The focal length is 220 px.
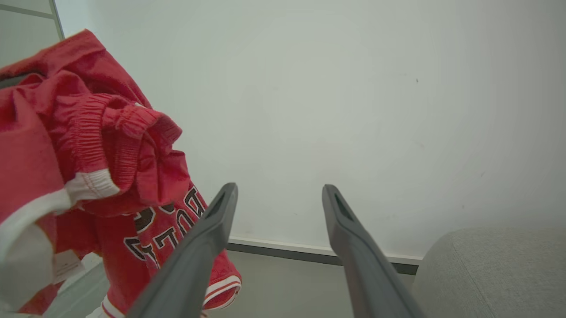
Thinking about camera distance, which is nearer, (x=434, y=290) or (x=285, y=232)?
(x=434, y=290)

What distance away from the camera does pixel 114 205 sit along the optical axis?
6.59 inches

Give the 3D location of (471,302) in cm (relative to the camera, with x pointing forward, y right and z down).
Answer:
(27.6, 25.5, 17.1)

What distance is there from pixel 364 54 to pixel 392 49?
63mm

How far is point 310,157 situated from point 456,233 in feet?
1.28

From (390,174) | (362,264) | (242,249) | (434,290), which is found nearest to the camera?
(362,264)

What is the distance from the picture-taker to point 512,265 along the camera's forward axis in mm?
282

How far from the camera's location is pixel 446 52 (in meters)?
0.47

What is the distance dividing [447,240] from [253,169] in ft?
1.79

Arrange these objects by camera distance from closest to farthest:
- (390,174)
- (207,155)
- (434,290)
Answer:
(434,290) < (390,174) < (207,155)

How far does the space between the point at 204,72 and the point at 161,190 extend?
58.8cm

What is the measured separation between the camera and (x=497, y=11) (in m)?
0.41

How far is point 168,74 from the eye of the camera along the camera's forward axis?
2.272ft

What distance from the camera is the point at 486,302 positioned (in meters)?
0.26

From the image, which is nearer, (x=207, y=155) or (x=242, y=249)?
(x=207, y=155)

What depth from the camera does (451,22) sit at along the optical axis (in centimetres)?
44.4

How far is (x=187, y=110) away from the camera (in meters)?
0.72

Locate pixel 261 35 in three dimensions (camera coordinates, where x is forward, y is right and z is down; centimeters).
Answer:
(56.8, -5.4, -37.5)

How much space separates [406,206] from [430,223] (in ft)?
0.29

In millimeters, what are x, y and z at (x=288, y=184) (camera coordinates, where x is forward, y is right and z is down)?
(710, 22, 28)

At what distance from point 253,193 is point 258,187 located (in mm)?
33

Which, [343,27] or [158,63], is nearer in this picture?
[343,27]

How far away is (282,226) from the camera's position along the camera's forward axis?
0.78 meters
